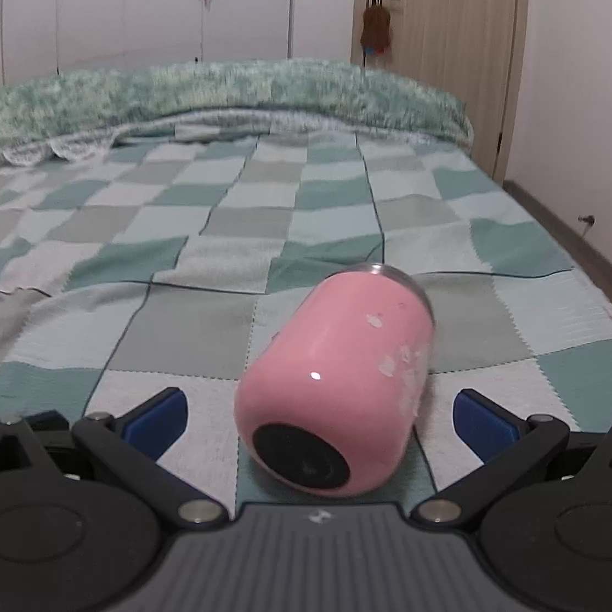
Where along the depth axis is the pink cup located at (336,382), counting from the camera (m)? The camera is 0.161 m from the pink cup located at (336,382).
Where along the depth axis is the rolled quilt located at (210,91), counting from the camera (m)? The camera is 0.815 m from the rolled quilt located at (210,91).
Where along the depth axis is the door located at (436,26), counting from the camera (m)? The camera is 1.701 m from the door located at (436,26).
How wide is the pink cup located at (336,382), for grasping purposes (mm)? I'd put it at 78 mm.
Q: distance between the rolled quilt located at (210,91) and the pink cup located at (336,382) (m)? Estimated: 0.859 m.
